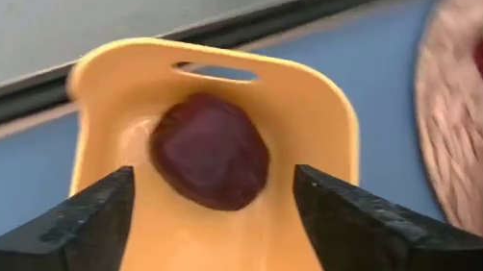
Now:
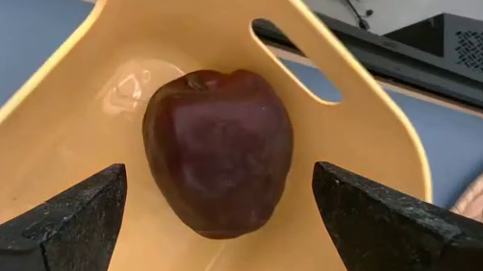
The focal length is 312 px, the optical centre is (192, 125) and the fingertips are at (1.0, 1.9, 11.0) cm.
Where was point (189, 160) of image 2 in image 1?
[188, 172]
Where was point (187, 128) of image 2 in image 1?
[175, 153]
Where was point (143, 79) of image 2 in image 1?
[138, 135]
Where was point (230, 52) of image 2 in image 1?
[175, 86]
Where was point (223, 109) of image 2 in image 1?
[189, 129]
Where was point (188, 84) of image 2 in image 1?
[164, 124]
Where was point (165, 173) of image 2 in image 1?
[184, 189]
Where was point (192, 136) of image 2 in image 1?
[181, 156]
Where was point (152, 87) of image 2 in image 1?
[147, 136]
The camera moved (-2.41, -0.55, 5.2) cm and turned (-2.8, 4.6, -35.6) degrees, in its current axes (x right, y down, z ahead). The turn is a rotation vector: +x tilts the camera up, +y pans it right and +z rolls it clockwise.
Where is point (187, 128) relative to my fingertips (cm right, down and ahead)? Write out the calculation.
In image 1: (175, 153)
Lens distortion: small
Corrected for the turn = (175, 153) rotated by (2.8, -4.6, 35.6) degrees = (143, 116)
Shift in x = 143 - 187 = -44 px
Pixels from centre = 143 - 192 = -49 px
Depth = (focal length × move right - pixels from centre × move ahead) / shift = (312 × (-2.41) - (-49) × 5.2) / (-44) = (-751.92 - (-254.8)) / (-44) = -497.12 / (-44) = 11.3 cm
Right of the camera = (x - centre x) × depth / focal length = (187 - 192) × 11.3 / 312 = -0.2 cm
Down from the camera = (y - centre y) × depth / focal length = (128 - 125) × 11.3 / 312 = 0.1 cm
Offset = (right, down, depth) - fingertips = (-0.2, 0.1, 11.3) - (1.0, 1.9, 11.0) = (-1.2, -1.8, 0.3) cm
Between the fingers? maybe
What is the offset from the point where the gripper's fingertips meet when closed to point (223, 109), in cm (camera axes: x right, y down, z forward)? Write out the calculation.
In image 1: (189, 129)
Lens distortion: small
Corrected for the turn = (189, 129) rotated by (2.8, -4.6, 35.6) degrees = (168, 105)
Shift in x = 168 - 223 = -55 px
Pixels from centre = 168 - 192 = -24 px
Depth = (focal length × move right - pixels from centre × move ahead) / shift = (312 × (-2.41) - (-24) × 5.2) / (-55) = (-751.92 - (-124.8)) / (-55) = -627.12 / (-55) = 11.4 cm
Right of the camera = (x - centre x) × depth / focal length = (223 - 192) × 11.4 / 312 = 1.1 cm
Down from the camera = (y - centre y) × depth / focal length = (109 - 125) × 11.4 / 312 = -0.6 cm
Offset = (right, down, depth) - fingertips = (1.1, -0.6, 11.4) - (1.0, 1.9, 11.0) = (0.1, -2.5, 0.4) cm
Between the fingers? no
